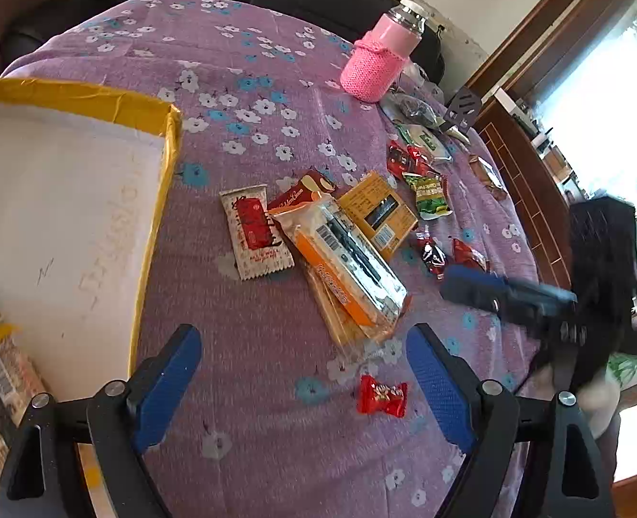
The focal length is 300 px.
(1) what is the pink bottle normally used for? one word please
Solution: drinking
(2) Say the depth of the orange pack near 377,215.
Solution: 269 mm
(3) What's the distance between the small red candy near 382,399 and the purple flowered tablecloth near 269,459?
Solution: 88 mm
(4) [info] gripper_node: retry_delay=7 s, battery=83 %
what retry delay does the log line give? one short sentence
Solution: the retry delay is 7 s.
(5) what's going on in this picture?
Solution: a gripper with blue pads is held over a table with a purple flowered cloth, where wrapped snacks and a pink bottle are scattered around.
(6) Find the distance between the white-and-red packet near 252,231 and the camera.
Solution: 208 mm
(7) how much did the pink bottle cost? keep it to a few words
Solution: can't tell from the photo
(8) The spot at pixel 169,378 is how far from the pink-sleeved flask near 379,57?
Solution: 443 mm
